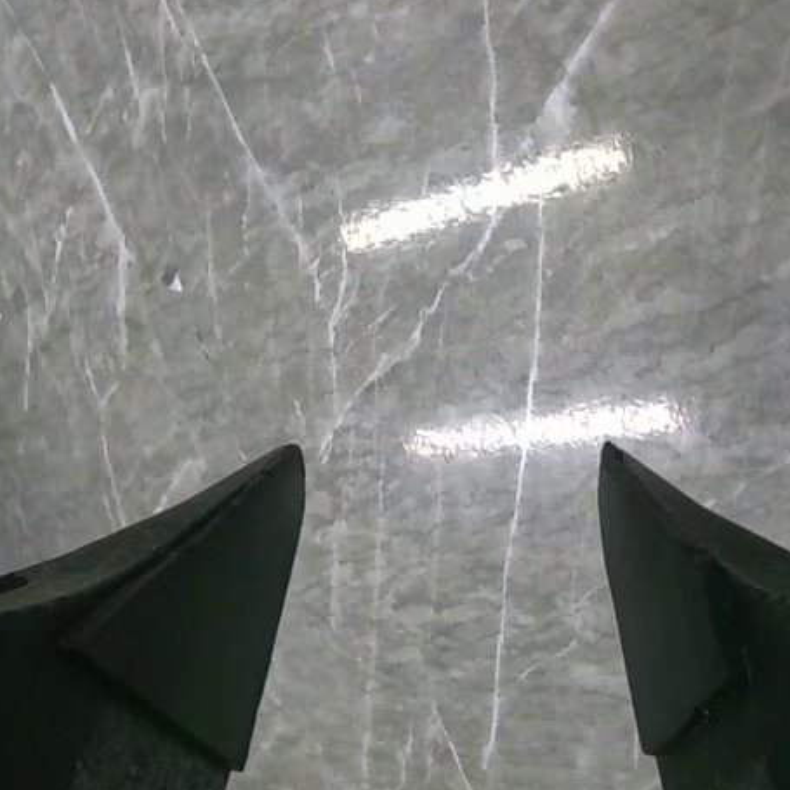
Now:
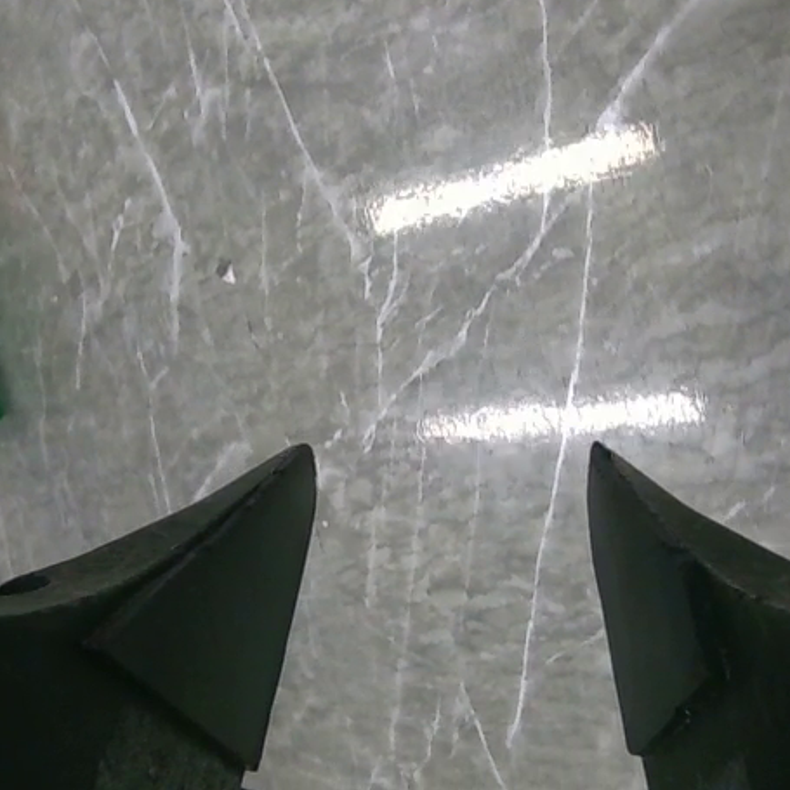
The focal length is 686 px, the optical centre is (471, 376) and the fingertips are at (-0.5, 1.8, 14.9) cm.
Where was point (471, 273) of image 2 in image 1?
[422, 270]
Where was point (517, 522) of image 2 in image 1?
[482, 530]
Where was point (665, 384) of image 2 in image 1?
[627, 378]
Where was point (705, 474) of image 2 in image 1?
[673, 471]
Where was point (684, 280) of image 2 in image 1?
[641, 267]
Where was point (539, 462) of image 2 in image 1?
[501, 466]
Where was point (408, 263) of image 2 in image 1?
[358, 262]
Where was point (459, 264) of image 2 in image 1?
[409, 261]
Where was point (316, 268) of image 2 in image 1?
[264, 272]
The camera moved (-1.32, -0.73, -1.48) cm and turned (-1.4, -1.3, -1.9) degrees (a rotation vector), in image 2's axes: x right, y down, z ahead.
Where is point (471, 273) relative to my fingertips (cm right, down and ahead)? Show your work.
In image 1: (422, 270)
Lens distortion: small
With the camera's turn undone = (422, 270) rotated by (1.4, 1.3, 1.9) degrees = (441, 252)
Disparity in x = 441 − 471 = -30 px
Pixels from centre = 441 − 471 = -30 px
Depth = (focal length × move right − pixels from centre × move ahead) ÷ disparity = (686 × (-1.32) − (-30) × (-1.48)) ÷ (-30) = (-905.52 − 44.4) ÷ (-30) = -949.92 ÷ (-30) = 31.7 cm
Right of the camera = (x − centre x) × depth ÷ focal length = (471 − 471) × 31.7 ÷ 686 = 0.0 cm
Down from the camera = (y − centre y) × depth ÷ focal length = (273 − 376) × 31.7 ÷ 686 = -4.8 cm
From the fingertips = (right, down, depth) − fingertips = (0.0, -4.8, 31.7) − (-0.5, 1.8, 14.9) = (0.5, -6.6, 16.8) cm
If I closed now, would that point be between the fingertips? no
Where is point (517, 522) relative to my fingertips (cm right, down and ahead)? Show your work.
In image 1: (482, 530)
Lens distortion: small
With the camera's turn undone = (482, 530) rotated by (1.4, 1.3, 1.9) degrees = (493, 513)
Disparity in x = 493 − 517 = -24 px
Pixels from centre = 493 − 471 = 22 px
Depth = (focal length × move right − pixels from centre × move ahead) ÷ disparity = (686 × (-1.32) − 22 × (-1.48)) ÷ (-24) = (-905.52 − (-32.56)) ÷ (-24) = -872.96 ÷ (-24) = 36.4 cm
Right of the camera = (x − centre x) × depth ÷ focal length = (517 − 471) × 36.4 ÷ 686 = 2.4 cm
Down from the camera = (y − centre y) × depth ÷ focal length = (522 − 376) × 36.4 ÷ 686 = 7.7 cm
From the fingertips = (right, down, depth) − fingertips = (2.4, 7.7, 36.4) − (-0.5, 1.8, 14.9) = (2.9, 5.9, 21.5) cm
If I closed now, would that point be between the fingertips? no
